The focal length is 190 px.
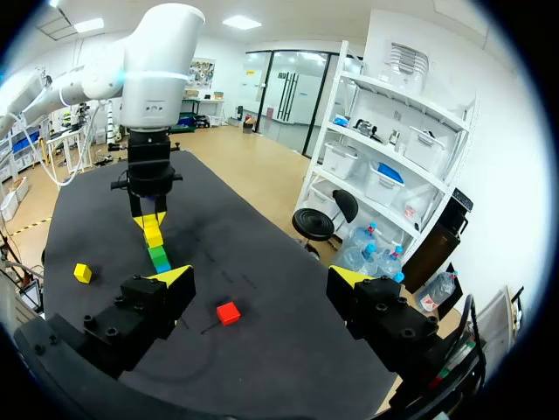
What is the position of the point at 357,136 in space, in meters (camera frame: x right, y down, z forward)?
(0.656, -0.498, 1.175)

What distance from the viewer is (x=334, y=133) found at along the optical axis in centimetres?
213.0

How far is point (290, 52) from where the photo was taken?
2.84m

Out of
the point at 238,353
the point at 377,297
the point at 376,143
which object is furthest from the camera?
the point at 376,143

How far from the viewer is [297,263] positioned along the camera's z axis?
43.1cm

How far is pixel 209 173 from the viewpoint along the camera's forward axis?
713mm

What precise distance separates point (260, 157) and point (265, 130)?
1.39 meters

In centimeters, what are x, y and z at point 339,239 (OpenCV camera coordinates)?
(65.9, 32.4, 159.9)

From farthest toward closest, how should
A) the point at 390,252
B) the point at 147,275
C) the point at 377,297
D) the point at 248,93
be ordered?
1. the point at 248,93
2. the point at 390,252
3. the point at 147,275
4. the point at 377,297

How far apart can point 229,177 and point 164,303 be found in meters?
2.28

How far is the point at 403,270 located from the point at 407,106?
1.44m

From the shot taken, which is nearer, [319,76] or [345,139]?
[345,139]

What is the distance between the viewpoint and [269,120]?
384.5 cm

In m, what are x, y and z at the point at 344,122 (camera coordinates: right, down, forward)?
(0.590, -0.632, 1.237)

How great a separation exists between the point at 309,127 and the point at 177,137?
2575mm

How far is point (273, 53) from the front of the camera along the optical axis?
3.12 meters

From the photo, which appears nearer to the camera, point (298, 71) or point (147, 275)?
point (147, 275)

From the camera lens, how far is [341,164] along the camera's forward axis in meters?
1.38

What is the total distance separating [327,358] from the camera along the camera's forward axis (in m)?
0.24

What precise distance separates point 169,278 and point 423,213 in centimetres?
184.3

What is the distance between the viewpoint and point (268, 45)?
10.117 feet

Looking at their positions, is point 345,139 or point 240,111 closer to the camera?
point 345,139

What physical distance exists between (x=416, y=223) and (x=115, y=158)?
3892mm
